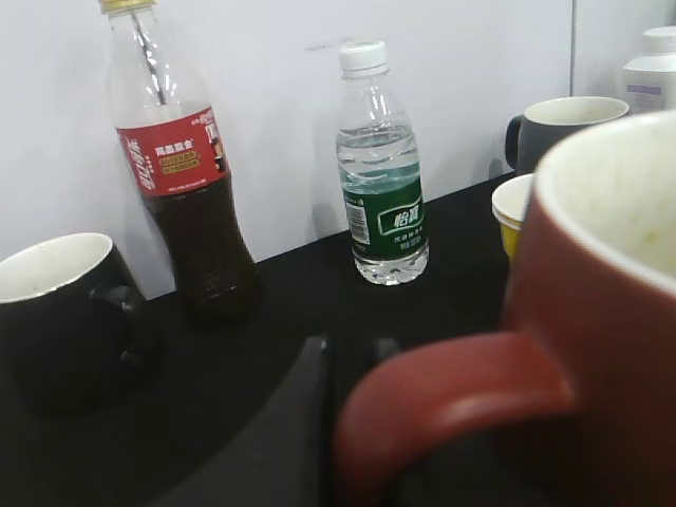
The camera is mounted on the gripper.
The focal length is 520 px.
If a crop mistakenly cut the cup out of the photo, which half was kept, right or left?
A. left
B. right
A
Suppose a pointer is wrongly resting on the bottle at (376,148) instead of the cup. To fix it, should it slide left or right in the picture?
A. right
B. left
A
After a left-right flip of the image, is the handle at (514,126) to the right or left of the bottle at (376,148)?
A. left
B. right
A
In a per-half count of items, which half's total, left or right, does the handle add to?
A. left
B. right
B
